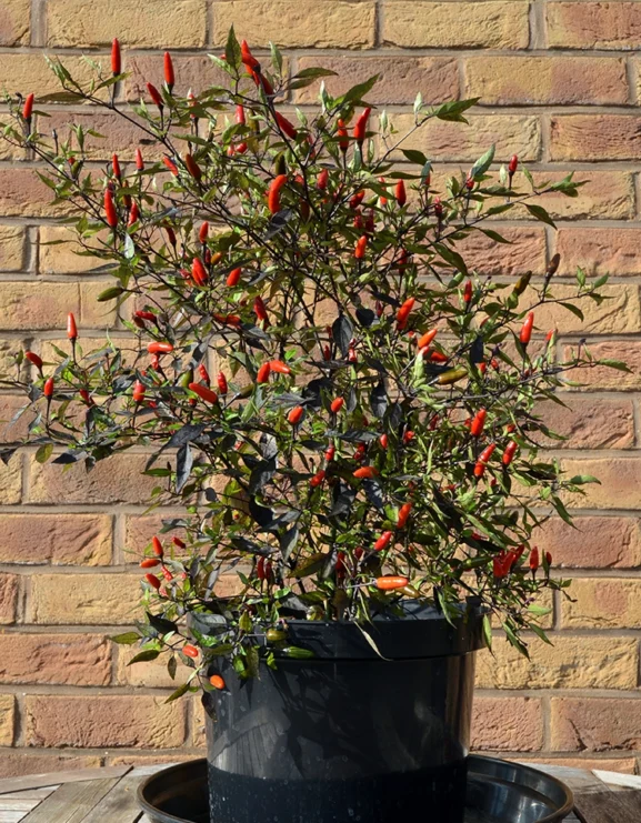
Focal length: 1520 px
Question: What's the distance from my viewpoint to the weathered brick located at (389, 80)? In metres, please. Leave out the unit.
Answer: 2.01

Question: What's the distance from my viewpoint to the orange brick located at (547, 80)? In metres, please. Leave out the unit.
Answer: 2.02

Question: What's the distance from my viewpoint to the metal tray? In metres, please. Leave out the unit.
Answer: 1.57

